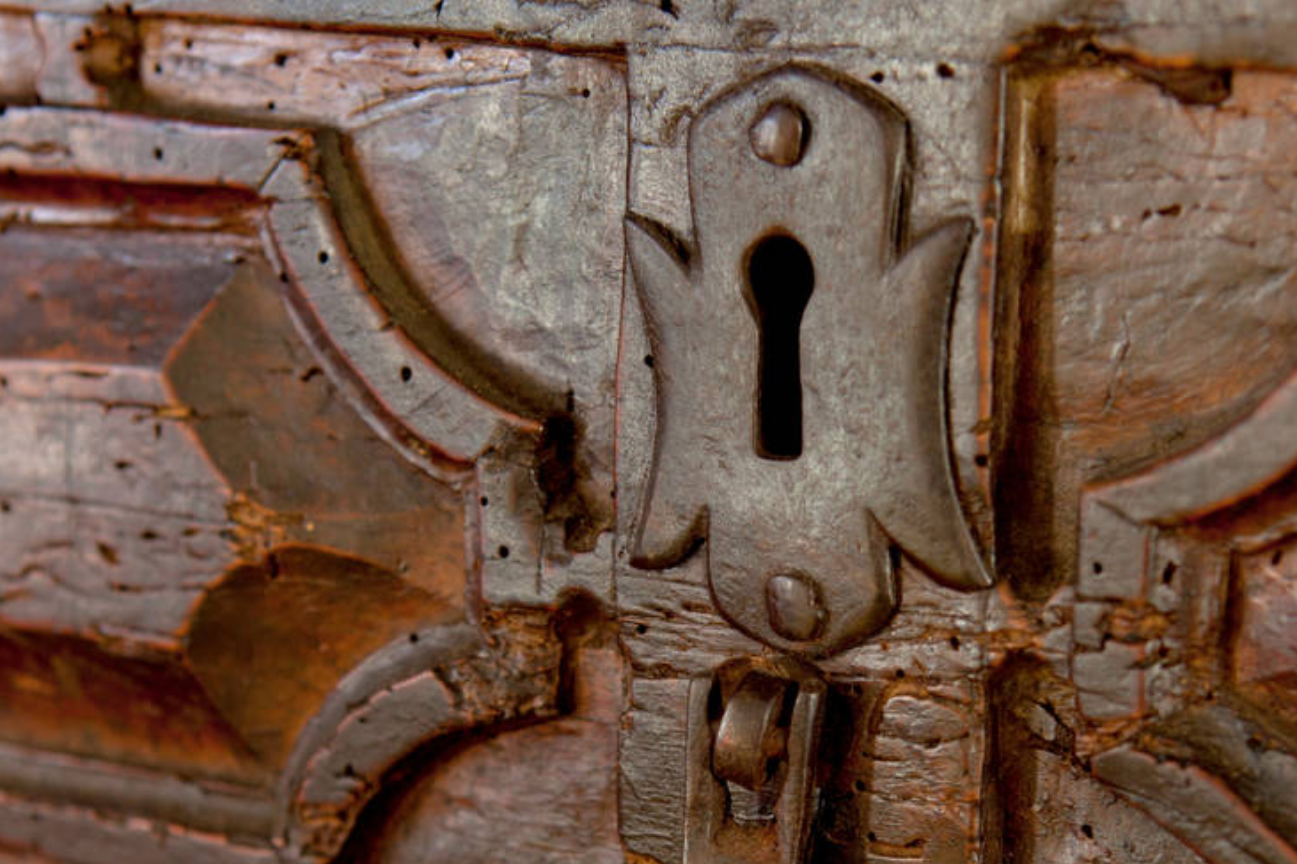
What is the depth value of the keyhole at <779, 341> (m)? It's roughly 0.411 meters from the lens.
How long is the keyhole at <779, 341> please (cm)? 3.0 centimeters.
